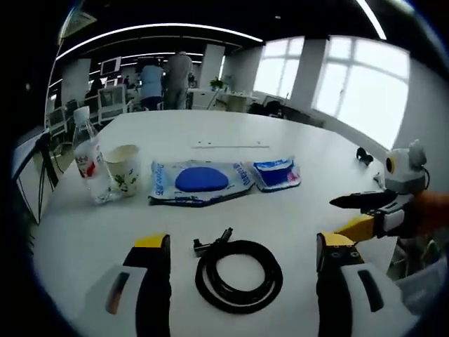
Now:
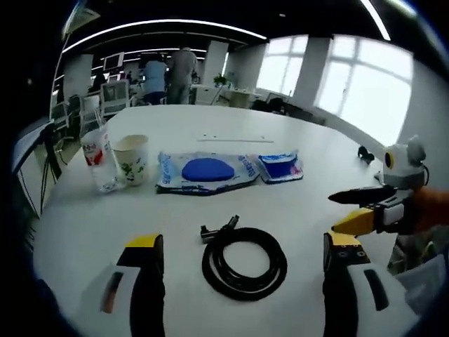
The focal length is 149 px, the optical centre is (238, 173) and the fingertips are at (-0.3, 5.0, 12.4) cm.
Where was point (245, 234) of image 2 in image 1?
[239, 246]
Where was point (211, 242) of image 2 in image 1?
[204, 255]
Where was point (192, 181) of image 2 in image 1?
[185, 192]
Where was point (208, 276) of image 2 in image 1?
[202, 290]
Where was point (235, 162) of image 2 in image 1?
[229, 170]
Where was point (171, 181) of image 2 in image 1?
[164, 192]
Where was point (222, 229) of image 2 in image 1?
[215, 242]
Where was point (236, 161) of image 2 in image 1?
[230, 170]
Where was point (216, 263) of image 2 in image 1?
[209, 277]
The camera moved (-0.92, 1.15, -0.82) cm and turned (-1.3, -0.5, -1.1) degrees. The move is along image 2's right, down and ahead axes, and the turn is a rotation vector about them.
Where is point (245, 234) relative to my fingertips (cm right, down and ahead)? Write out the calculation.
Match in image 1: (239, 246)
Lens distortion: small
Corrected for the turn = (239, 246) rotated by (1.3, 0.5, 1.1) degrees = (239, 242)
Disparity in y = 242 - 234 = 8 px, too small to triangulate
Depth by eye ~ 20.6 cm
Right of the camera ~ 1.0 cm
Down from the camera ~ 8.9 cm
From the fingertips = (right, down, depth) - fingertips = (1.0, 8.9, 20.6) - (-0.3, 5.0, 12.4) = (1.3, 3.9, 8.2) cm
Between the fingers? no
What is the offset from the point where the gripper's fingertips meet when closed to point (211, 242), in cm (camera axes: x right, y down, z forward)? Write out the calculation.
Match in image 1: (204, 255)
Lens distortion: too large to triangulate
Depth by eye ~ 18.3 cm
Right of the camera ~ -3.6 cm
Down from the camera ~ 9.3 cm
From the fingertips = (right, down, depth) - fingertips = (-3.6, 9.3, 18.3) - (-0.3, 5.0, 12.4) = (-3.3, 4.3, 5.9) cm
Between the fingers? no
